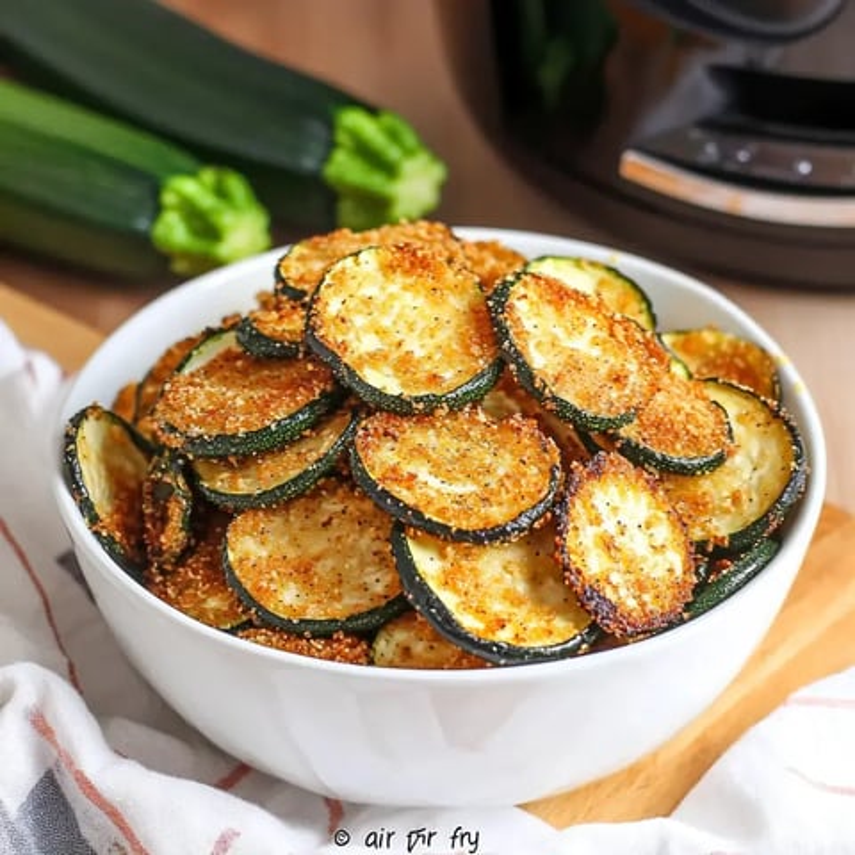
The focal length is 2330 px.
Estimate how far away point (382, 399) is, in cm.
49.3
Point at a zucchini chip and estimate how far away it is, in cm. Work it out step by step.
Position in the image: (458, 471)
Endpoints: (351, 456), (558, 485)
Span in the image = sqrt((558 - 351)^2 + (485 - 456)^2) = 209 px
True span: about 4.4 cm
Distance = focal length * true span / span in the image = 2330 * 4.4 / 209 = 49.1 cm
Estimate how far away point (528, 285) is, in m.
0.515
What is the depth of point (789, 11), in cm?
61.2
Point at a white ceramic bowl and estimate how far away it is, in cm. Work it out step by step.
Position in the image: (435, 709)
Endpoints: (98, 602), (756, 640)
Span in the image = sqrt((756 - 98)^2 + (640 - 602)^2) = 659 px
True span: about 13.9 cm
Distance = focal length * true span / span in the image = 2330 * 13.9 / 659 = 49.1 cm
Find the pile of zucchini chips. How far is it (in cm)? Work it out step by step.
Position in the image: (444, 456)
Endpoints: (65, 462), (802, 456)
Span in the image = sqrt((802 - 65)^2 + (462 - 456)^2) = 737 px
True span: about 16.0 cm
Distance = focal length * true span / span in the image = 2330 * 16.0 / 737 = 50.6 cm
